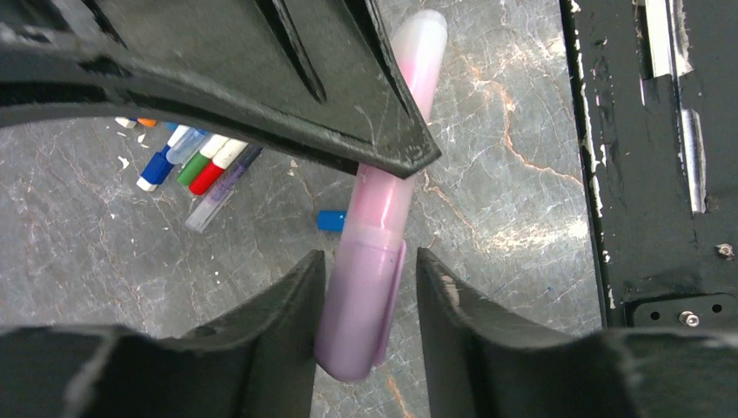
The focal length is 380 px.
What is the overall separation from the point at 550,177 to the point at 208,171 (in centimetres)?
25.5

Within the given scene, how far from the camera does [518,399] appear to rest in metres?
0.05

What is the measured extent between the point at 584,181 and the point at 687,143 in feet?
0.23

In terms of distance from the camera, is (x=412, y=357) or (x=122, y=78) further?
(x=412, y=357)

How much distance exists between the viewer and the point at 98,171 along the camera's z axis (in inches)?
12.09

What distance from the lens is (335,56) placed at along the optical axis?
0.325 ft

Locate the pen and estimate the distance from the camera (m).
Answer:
[421, 65], 0.117 m

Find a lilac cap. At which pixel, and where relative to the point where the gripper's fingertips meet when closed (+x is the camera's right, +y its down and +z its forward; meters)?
(357, 305), offset (-0.003, 0.009, -0.041)

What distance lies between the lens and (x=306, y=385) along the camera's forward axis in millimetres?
99

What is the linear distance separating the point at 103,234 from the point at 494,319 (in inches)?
13.50

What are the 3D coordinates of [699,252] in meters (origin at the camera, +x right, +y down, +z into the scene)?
(0.228, 0.030, 0.262)

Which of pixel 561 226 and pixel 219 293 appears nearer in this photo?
pixel 561 226

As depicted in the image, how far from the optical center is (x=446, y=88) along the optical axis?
272 mm

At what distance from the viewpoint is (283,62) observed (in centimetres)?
9.3

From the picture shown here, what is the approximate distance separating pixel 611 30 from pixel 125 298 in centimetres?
42.8

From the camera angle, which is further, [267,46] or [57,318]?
[57,318]

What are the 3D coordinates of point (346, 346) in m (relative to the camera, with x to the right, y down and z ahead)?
(-0.008, 0.039, 0.107)

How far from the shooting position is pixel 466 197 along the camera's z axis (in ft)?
0.91

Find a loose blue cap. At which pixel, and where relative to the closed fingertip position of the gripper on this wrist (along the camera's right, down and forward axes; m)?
(331, 220), offset (-0.030, -0.011, 0.127)

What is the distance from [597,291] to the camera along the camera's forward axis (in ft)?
0.90
